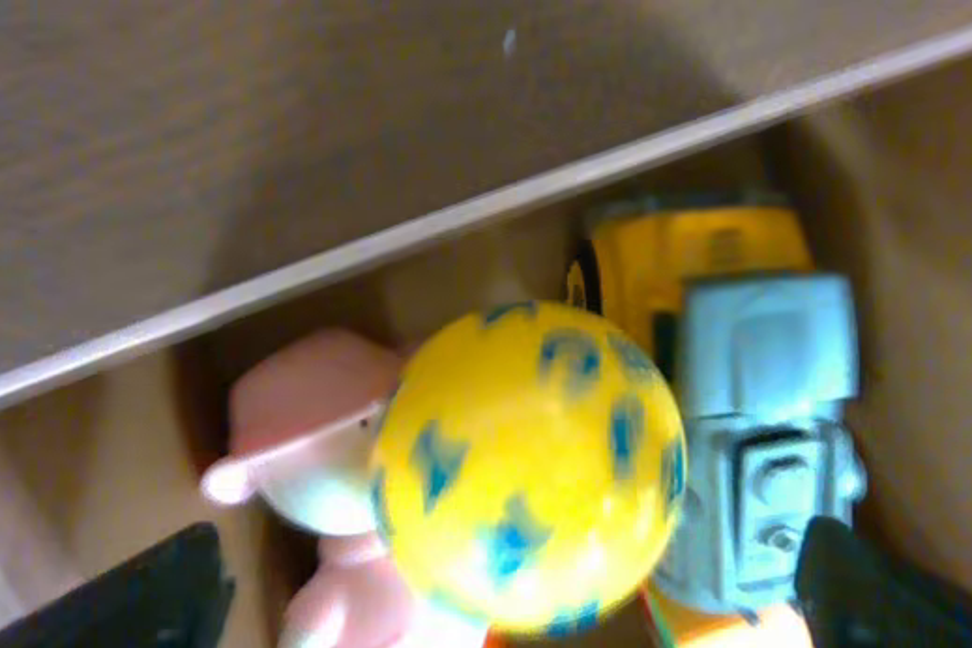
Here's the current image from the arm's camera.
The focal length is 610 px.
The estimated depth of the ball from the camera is 0.098 metres.
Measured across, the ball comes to 0.056 metres.
